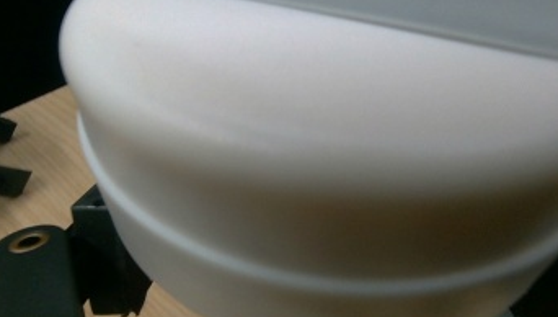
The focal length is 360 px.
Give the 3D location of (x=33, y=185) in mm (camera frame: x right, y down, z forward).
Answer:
(-213, 23, 302)

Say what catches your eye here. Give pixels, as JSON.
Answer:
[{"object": "container", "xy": [336, 136]}]

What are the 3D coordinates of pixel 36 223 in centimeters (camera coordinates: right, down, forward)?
(-18.6, 5.0, 26.9)

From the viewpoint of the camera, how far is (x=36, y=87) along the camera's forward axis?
548 millimetres

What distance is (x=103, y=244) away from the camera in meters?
0.074

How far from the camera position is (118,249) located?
7.4 centimetres

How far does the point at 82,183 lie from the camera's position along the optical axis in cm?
30.2

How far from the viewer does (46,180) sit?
30.7 centimetres

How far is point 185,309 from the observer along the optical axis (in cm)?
21.3

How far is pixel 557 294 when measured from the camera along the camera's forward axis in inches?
3.03

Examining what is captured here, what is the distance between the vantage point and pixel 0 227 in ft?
0.872

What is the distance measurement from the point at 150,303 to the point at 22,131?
0.879 ft
